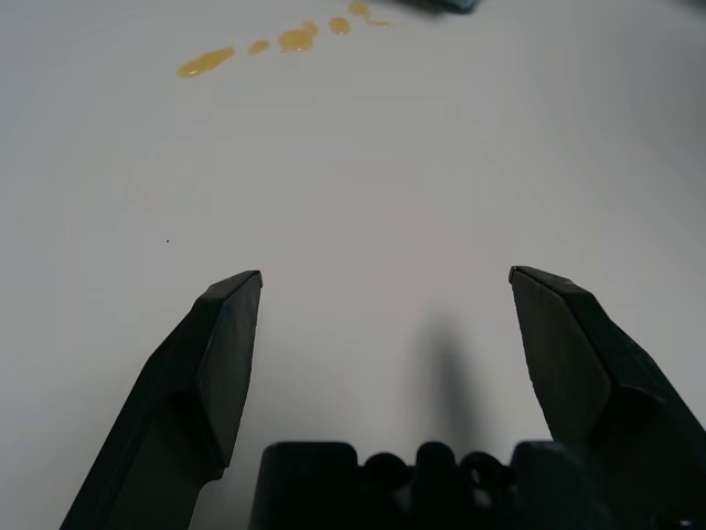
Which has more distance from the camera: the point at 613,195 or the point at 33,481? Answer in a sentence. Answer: Between the point at 33,481 and the point at 613,195, the greater distance from the camera belongs to the point at 613,195.
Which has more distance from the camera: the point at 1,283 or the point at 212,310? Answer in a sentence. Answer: Between the point at 212,310 and the point at 1,283, the greater distance from the camera belongs to the point at 1,283.
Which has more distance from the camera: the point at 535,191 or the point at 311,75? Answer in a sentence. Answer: Between the point at 311,75 and the point at 535,191, the greater distance from the camera belongs to the point at 311,75.
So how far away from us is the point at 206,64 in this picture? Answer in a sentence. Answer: From the look of it, the point at 206,64 is 24.4 cm from the camera.
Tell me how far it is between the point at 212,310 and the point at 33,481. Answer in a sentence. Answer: A straight line from the point at 212,310 to the point at 33,481 would be 8.1 cm long.
